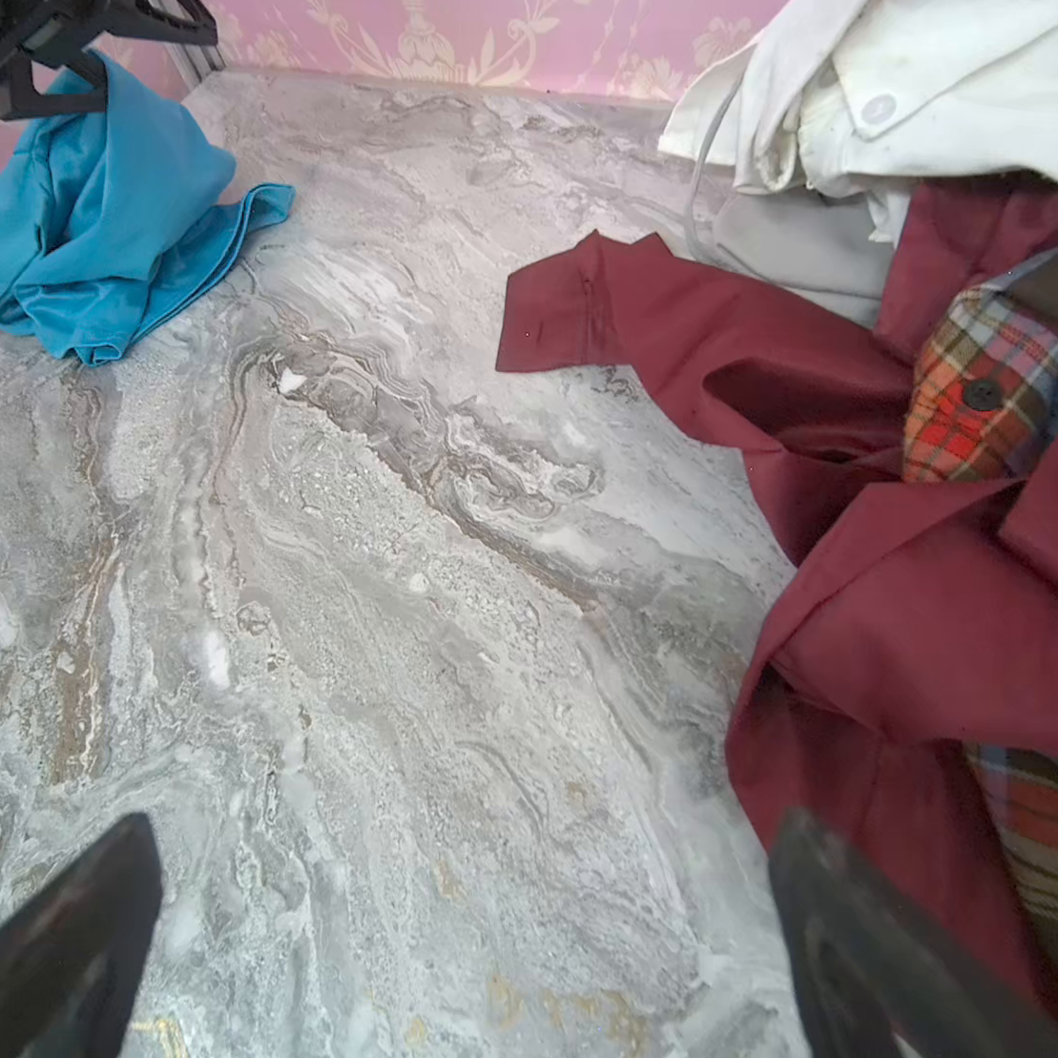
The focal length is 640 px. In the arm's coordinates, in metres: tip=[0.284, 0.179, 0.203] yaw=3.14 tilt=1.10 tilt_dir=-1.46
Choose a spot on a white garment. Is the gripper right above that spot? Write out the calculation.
White garment: pixel (979, 46)
Where the gripper would land: (566, 918)
Gap right in the picture ≈ 0.190 m
Gap up in the picture ≈ 0.239 m
Picture right, in the arm's axes = (cos(yaw), sin(yaw)) = (cos(3.14), sin(3.14)) = (-1.000, 0.002)
Picture up, in the arm's axes = (-sin(yaw), cos(yaw)) = (-0.002, -1.000)
Move = gap right · picture right + gap up · picture up = 0.190 · (-1.000, 0.002) + 0.239 · (-0.002, -1.000) = (-0.190, -0.239) m
New position = tip + move = (0.284, 0.179) + (-0.190, -0.239) = (0.094, -0.060) m
Distance to move = √((-0.190)² + (-0.239)²) = 0.305 m
Lined up (within 0.02 m)? 0.305 ≥ 0.02, so no
